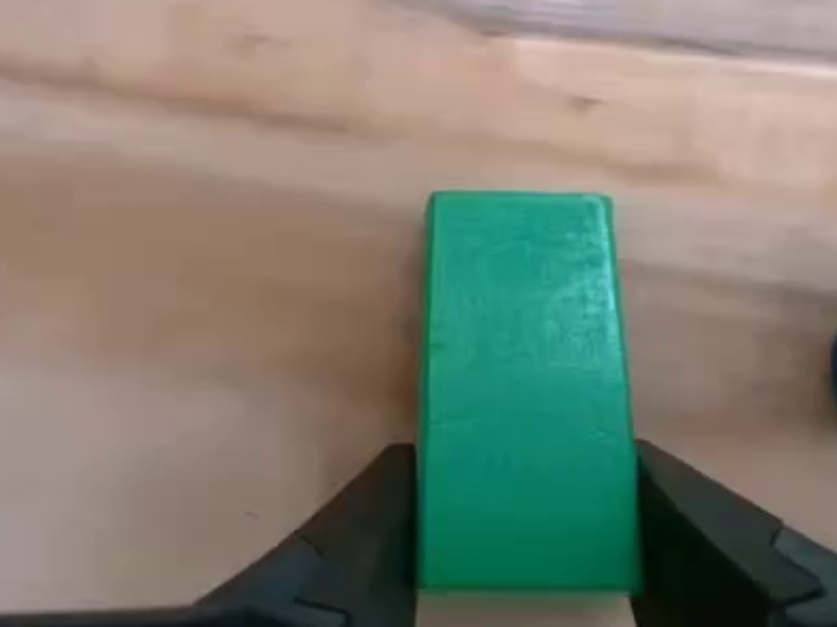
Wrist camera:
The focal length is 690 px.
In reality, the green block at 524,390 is 3 centimetres wide.
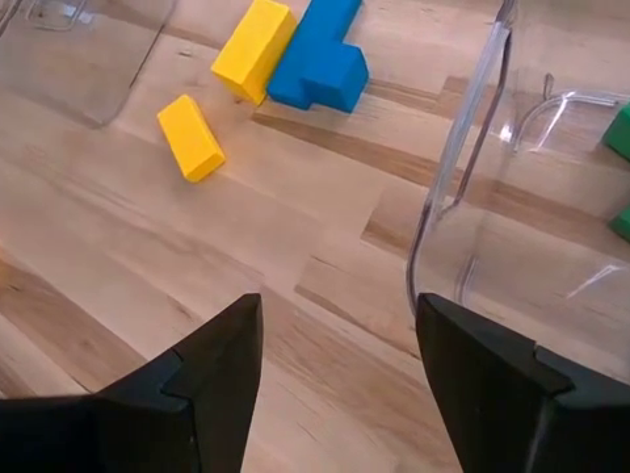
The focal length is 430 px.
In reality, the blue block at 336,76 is 4 centimetres wide.
